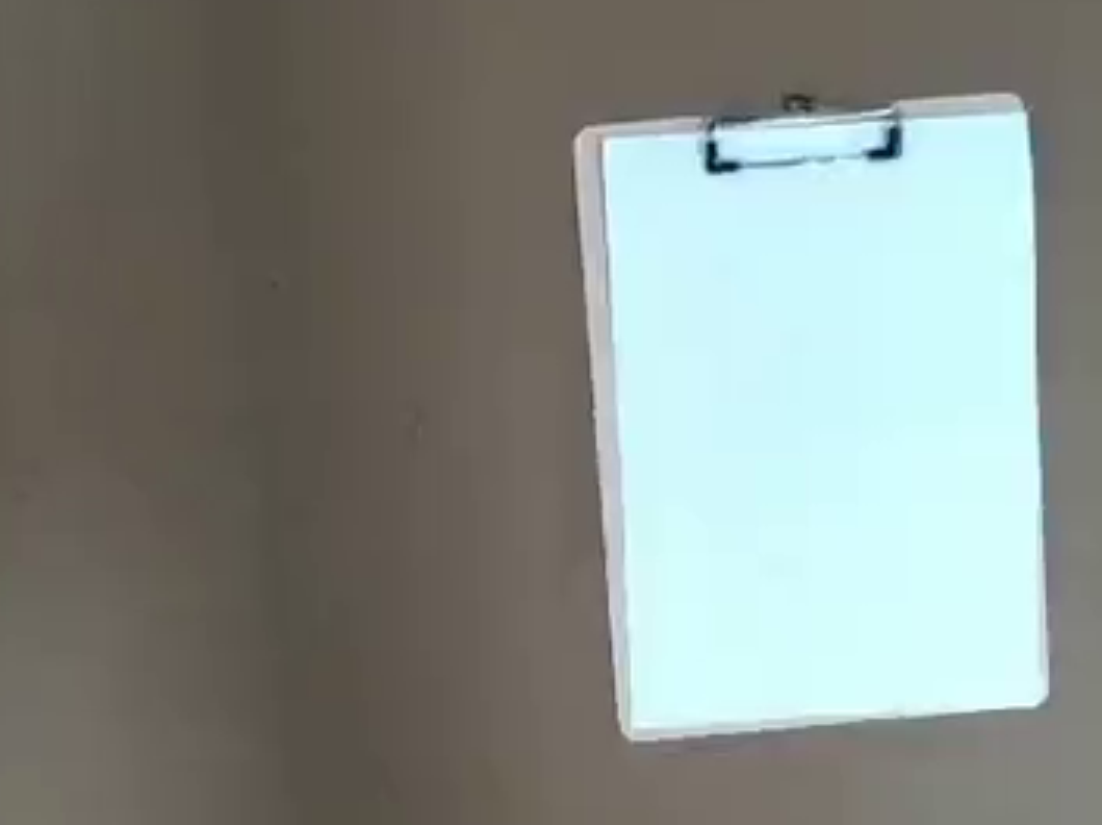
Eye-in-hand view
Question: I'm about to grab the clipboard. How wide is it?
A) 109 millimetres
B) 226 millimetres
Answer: B

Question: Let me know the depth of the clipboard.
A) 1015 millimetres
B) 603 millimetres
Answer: B

